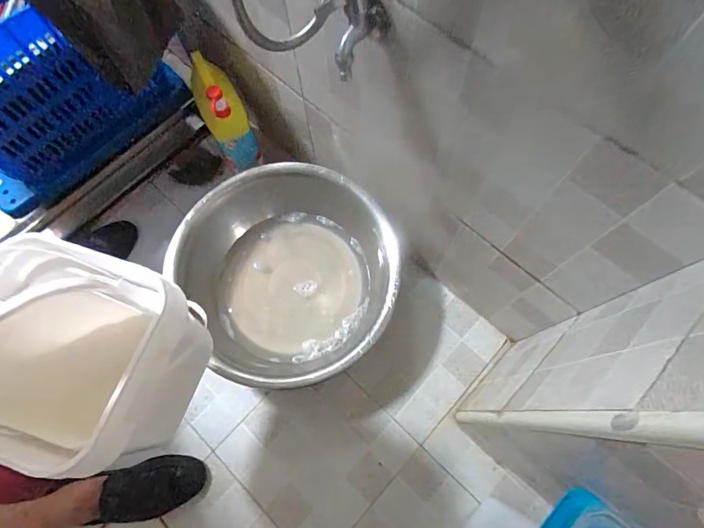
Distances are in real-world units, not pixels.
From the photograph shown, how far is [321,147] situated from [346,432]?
0.589 meters

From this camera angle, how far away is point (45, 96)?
0.729 metres

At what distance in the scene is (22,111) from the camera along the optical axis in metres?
0.716

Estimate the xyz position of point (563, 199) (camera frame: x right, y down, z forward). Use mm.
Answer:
(243, -74, 477)

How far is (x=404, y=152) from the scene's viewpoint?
0.737 m

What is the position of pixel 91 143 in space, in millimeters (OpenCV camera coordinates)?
(-550, -253, 874)

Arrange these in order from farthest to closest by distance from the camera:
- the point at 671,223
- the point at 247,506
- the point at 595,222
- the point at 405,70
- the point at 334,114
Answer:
the point at 247,506, the point at 334,114, the point at 405,70, the point at 595,222, the point at 671,223

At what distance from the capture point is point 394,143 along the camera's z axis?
73.0cm

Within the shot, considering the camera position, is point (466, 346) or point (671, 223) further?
point (466, 346)

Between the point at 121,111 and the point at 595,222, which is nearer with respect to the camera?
the point at 595,222

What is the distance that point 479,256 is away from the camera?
2.355 feet

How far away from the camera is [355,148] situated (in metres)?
0.787

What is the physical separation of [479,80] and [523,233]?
0.696 ft

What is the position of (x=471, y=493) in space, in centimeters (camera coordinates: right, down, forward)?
(22.8, 43.9, 79.3)

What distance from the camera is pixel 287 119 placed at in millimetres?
896

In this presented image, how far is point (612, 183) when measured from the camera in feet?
1.339

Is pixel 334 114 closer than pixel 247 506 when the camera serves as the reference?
Yes

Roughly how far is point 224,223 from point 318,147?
0.252 meters

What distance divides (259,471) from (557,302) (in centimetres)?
64.9

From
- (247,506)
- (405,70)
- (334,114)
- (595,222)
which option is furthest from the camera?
(247,506)

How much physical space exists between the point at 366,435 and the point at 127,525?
486 millimetres

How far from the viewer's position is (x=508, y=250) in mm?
634

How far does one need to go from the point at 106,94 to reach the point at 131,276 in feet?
1.855
